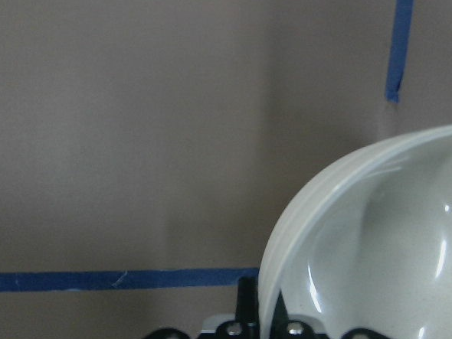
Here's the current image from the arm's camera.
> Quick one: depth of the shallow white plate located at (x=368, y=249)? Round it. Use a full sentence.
The camera sees the shallow white plate at a depth of 8 inches.
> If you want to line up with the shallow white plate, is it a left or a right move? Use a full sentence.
The shallow white plate lies to the gripper's right.
